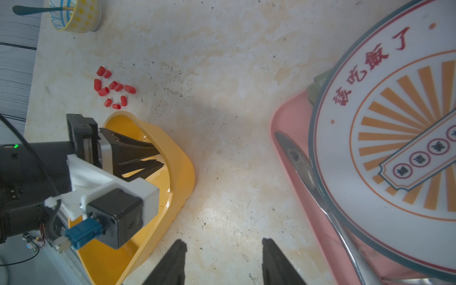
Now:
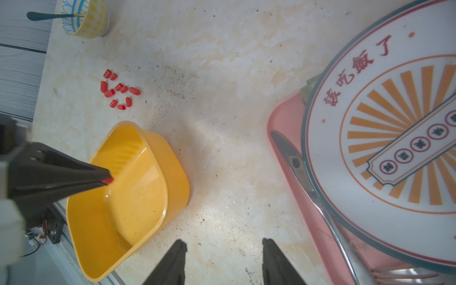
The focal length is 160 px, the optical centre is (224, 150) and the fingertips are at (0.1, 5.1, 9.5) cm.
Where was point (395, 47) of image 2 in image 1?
[413, 40]
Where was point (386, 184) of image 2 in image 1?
[399, 189]
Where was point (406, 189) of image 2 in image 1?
[421, 194]
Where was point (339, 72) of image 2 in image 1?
[350, 69]
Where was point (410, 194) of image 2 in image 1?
[425, 199]
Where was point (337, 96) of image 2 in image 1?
[347, 94]
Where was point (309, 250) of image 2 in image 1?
[316, 256]
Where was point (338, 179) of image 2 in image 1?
[347, 183]
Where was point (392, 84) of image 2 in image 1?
[408, 81]
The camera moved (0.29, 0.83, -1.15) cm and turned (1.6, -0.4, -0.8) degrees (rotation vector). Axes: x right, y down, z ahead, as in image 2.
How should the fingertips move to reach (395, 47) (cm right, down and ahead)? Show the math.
Same point in image 1: (413, 40)
Lens distortion: small
Corrected for the turn = (413, 40) rotated by (-1.6, 0.4, 0.8) degrees = (414, 48)
Disparity in x = 414 − 395 = 19 px
Pixels from centre = 414 − 224 = 190 px
Depth = (focal length × move right − pixels from centre × move ahead) ÷ disparity = (160 × 0.29 − 190 × (-1.15)) ÷ 19 = (46.4 − (-218.5)) ÷ 19 = 264.9 ÷ 19 = 13.9 cm
Right of the camera ≈ 14.9 cm
Down from the camera ≈ -8.4 cm
Offset = (right, down, depth) − fingertips = (14.9, -8.4, 13.9) − (0.1, 5.1, 9.5) = (14.8, -13.5, 4.4) cm
Is that point where the fingertips would close? no
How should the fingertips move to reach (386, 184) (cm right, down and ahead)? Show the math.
Same point in image 1: (399, 189)
Lens distortion: small
Corrected for the turn = (399, 189) rotated by (-1.6, 0.4, 0.8) degrees = (402, 197)
Disparity in x = 402 − 386 = 16 px
Pixels from centre = 402 − 224 = 178 px
Depth = (focal length × move right − pixels from centre × move ahead) ÷ disparity = (160 × 0.29 − 178 × (-1.15)) ÷ 16 = (46.4 − (-204.7)) ÷ 16 = 251.1 ÷ 16 = 15.7 cm
Right of the camera ≈ 15.9 cm
Down from the camera ≈ 3.0 cm
Offset = (right, down, depth) − fingertips = (15.9, 3.0, 15.7) − (0.1, 5.1, 9.5) = (15.8, -2.1, 6.2) cm
Is that point where the fingertips would close? no
